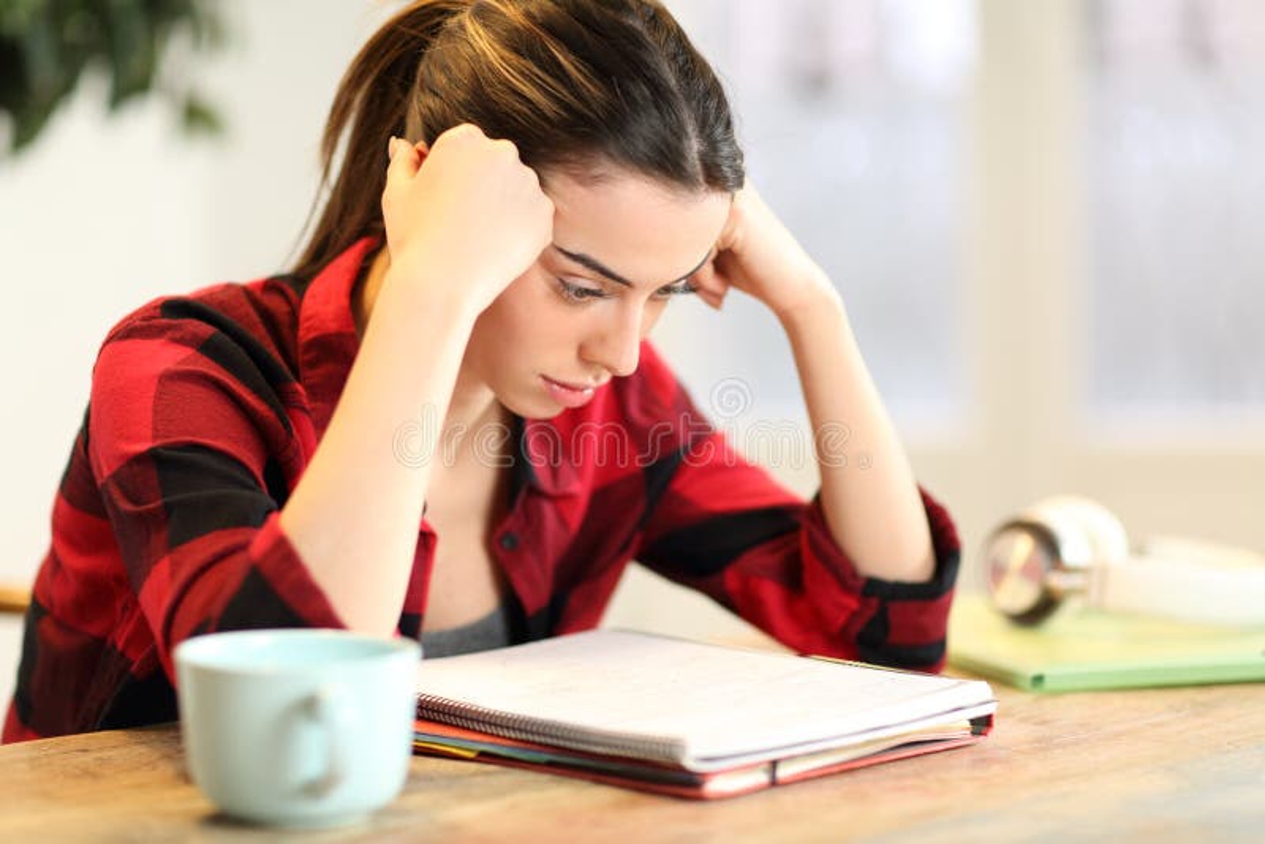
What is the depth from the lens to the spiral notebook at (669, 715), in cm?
145.2
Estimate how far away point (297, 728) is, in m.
1.302
